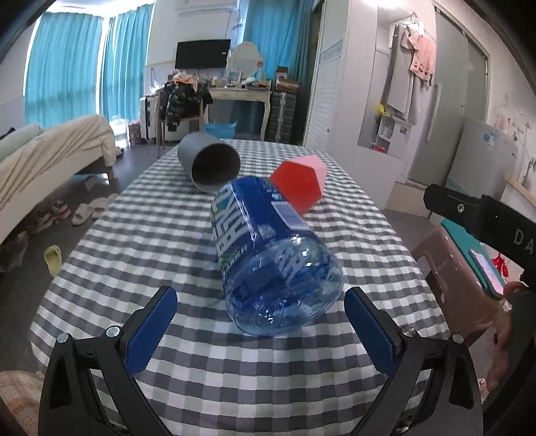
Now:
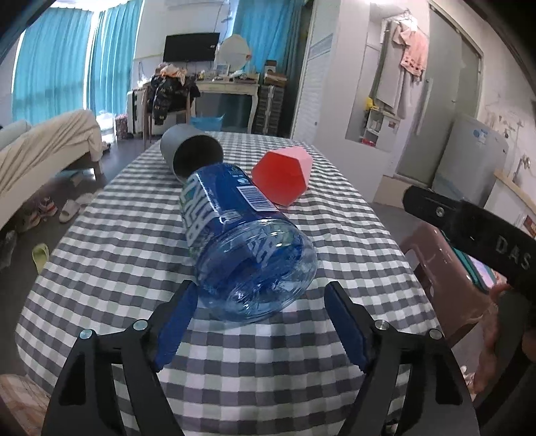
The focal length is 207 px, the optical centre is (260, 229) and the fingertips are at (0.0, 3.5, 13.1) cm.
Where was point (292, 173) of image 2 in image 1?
[307, 182]
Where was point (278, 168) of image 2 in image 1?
[295, 177]
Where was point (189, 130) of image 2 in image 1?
[206, 139]
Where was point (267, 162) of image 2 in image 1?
[283, 171]
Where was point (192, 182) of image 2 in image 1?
[224, 193]
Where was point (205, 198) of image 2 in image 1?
[238, 211]
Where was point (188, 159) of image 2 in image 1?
[207, 167]
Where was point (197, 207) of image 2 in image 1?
[230, 218]
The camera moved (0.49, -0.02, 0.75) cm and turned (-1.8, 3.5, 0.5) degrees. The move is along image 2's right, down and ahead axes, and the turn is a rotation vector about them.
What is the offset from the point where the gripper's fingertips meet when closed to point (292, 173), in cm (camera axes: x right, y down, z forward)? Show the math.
Match in image 1: (307, 182)
Lens distortion: small
Without the rotation = (307, 182) rotated by (1.8, -3.5, -0.5) degrees = (294, 175)
Shift in x = 294 - 292 = 2 px, too small to triangulate
Estimated depth ~ 22.4 cm
Right of the camera ~ 3.6 cm
Down from the camera ~ -6.2 cm
From the fingertips = (right, down, depth) - fingertips = (3.6, -6.2, 22.4) - (0.0, 3.5, 13.1) = (3.6, -9.7, 9.3) cm
Would closing now pinch that exact spot? no
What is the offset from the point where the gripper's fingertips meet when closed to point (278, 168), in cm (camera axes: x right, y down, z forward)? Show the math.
Match in image 1: (295, 177)
Lens distortion: small
Without the rotation = (295, 177) rotated by (1.8, -3.5, -0.5) degrees = (282, 170)
Shift in x = 282 - 278 = 4 px, too small to triangulate
Estimated depth ~ 22.6 cm
Right of the camera ~ 2.1 cm
Down from the camera ~ -6.9 cm
From the fingertips = (right, down, depth) - fingertips = (2.1, -6.9, 22.6) - (0.0, 3.5, 13.1) = (2.1, -10.4, 9.5) cm
Would closing now pinch that exact spot? no
